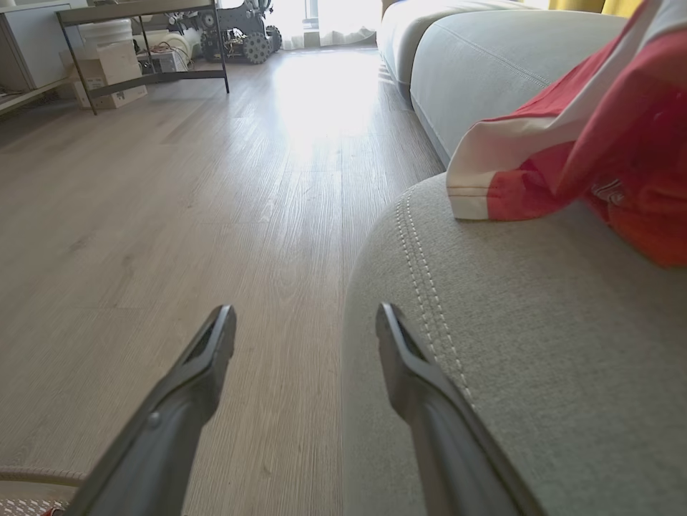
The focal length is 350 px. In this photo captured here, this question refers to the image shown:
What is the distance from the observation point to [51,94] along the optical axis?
202.6 cm

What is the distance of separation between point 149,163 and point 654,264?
1377mm

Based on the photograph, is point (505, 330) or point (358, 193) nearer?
point (505, 330)

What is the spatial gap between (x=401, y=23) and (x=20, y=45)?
5.653ft

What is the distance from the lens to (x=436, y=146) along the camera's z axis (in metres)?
1.055

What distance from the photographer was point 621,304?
15.7 cm

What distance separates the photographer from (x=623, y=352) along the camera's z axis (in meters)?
0.143

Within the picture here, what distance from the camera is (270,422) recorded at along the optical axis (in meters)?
0.476

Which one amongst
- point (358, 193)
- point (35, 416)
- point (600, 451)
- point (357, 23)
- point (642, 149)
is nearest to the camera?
point (600, 451)

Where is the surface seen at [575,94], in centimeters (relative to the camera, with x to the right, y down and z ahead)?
(11.2, -8.0, 18.4)

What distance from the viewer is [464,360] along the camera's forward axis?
6.46 inches

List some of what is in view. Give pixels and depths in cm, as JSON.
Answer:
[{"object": "grey sofa", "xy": [560, 373], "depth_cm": 14.4}]

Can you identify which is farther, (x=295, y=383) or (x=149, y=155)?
(x=149, y=155)

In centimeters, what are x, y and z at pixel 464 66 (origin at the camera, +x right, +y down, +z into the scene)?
(26.4, -42.3, 81.8)

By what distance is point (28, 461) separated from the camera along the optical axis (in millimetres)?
419

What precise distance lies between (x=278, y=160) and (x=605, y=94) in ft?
3.647

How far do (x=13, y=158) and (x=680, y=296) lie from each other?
1960mm

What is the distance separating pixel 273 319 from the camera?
623 mm
